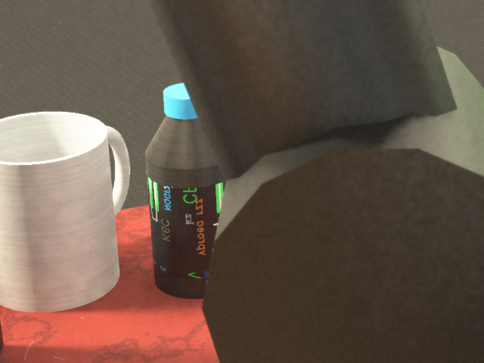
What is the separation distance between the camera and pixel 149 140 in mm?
2907

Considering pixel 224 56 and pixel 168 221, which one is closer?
pixel 224 56

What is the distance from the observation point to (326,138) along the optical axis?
1.195 feet

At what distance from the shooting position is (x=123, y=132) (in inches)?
116.47

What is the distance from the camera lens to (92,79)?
10.905ft

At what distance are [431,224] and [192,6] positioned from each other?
0.10m

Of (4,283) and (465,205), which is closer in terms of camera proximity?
(465,205)

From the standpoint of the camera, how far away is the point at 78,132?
0.81m

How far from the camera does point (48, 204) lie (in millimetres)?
742

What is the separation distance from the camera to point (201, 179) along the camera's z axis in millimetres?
747

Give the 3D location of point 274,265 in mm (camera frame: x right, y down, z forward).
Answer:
(10, 25, 370)

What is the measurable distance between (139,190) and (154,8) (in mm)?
2267

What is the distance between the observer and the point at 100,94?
126.62 inches

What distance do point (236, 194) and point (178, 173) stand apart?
36.6cm

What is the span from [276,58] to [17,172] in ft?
1.31

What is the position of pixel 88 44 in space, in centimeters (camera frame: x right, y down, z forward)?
(-45.4, -40.7, 361.9)

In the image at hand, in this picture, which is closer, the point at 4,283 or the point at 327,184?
the point at 327,184
